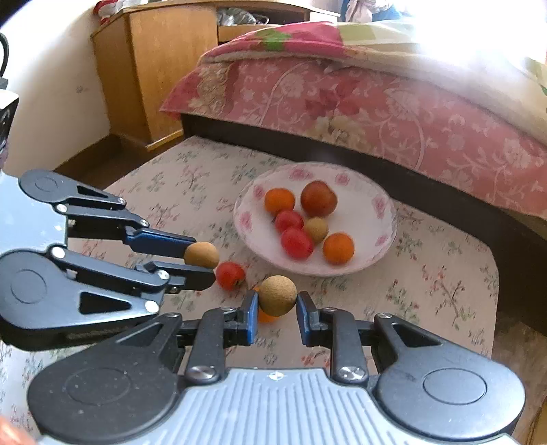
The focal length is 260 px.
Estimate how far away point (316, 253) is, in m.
0.263
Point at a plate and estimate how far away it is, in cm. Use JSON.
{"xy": [376, 205], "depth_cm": 29.2}
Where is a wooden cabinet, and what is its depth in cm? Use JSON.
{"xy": [154, 68], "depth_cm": 63.5}
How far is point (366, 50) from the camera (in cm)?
24.1
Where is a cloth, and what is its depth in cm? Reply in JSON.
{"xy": [444, 291], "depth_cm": 22.6}
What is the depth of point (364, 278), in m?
0.249
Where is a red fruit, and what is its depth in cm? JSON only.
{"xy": [231, 276], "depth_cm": 23.2}
